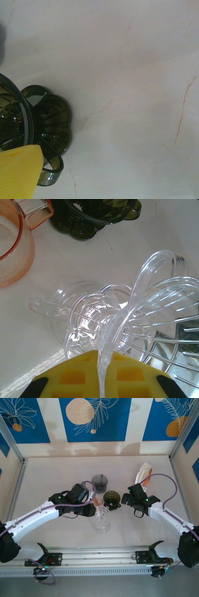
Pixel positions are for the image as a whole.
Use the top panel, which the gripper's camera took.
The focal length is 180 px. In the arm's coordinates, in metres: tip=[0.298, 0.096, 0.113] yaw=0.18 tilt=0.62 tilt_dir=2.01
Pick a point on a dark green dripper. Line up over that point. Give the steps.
Dark green dripper: pixel (12, 118)
Going straight down, the gripper lands at: (142, 134)
Offset right in the picture ≈ -0.141 m
Offset up in the picture ≈ 0.014 m
Picture right, in the arm's axes = (cos(yaw), sin(yaw)) = (cos(0.18), sin(0.18)) = (0.984, 0.179)
Picture up, in the arm's axes = (-sin(yaw), cos(yaw)) = (-0.179, 0.984)
Move = offset right * picture right + offset up * picture up = -0.141 * (0.984, 0.179) + 0.014 * (-0.179, 0.984) = (-0.141, -0.011) m
New position = tip + move = (0.298, 0.096) + (-0.141, -0.011) = (0.157, 0.085) m
Distance to move = sqrt((-0.141)^2 + (-0.011)^2) = 0.141 m
Lined up before the move (within 0.02 m)? 0.141 >= 0.02, so no
